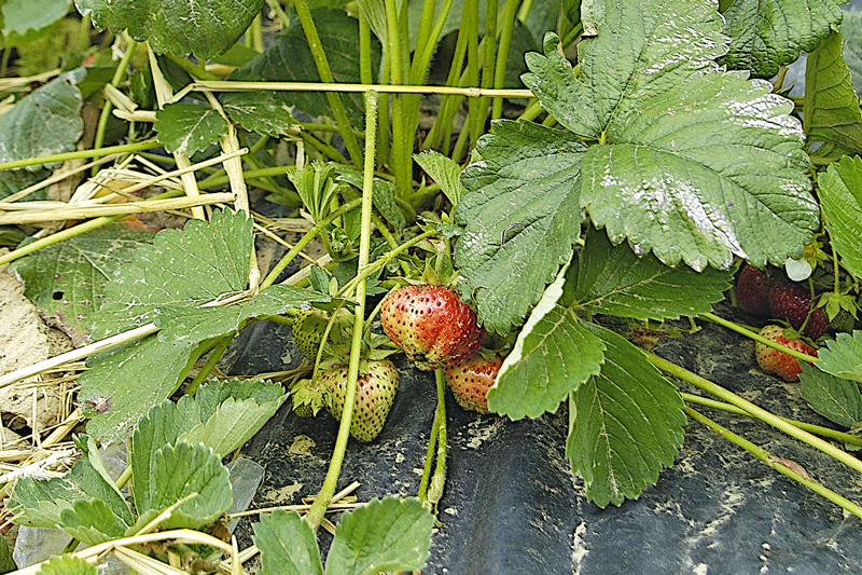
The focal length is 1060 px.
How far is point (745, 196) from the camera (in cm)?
32.6
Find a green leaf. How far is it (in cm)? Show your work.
Location: (679, 140)
Opposite edges: (552, 35), (787, 257)
Span in pixels = √((787 − 552)² + (257 − 35)²) = 323 px
Actual span ≈ 10.2 cm
Depth = focal length × actual span ÷ span in pixels = 1060 × 10.2 ÷ 323 = 33.5 cm
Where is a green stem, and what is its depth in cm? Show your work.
Location: (358, 330)
Opposite edges: (316, 528), (374, 94)
Span in pixels = √((374 − 316)² + (528 − 94)²) = 438 px
Actual span ≈ 14.1 cm
Depth = focal length × actual span ÷ span in pixels = 1060 × 14.1 ÷ 438 = 34.1 cm
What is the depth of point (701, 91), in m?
0.34
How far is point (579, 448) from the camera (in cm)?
33.3
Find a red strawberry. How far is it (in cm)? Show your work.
Location: (431, 325)
Opposite edges: (383, 303), (480, 346)
Span in pixels = √((480 − 383)² + (346 − 303)²) = 106 px
Actual span ≈ 3.6 cm
Depth = focal length × actual span ÷ span in pixels = 1060 × 3.6 ÷ 106 = 36.0 cm
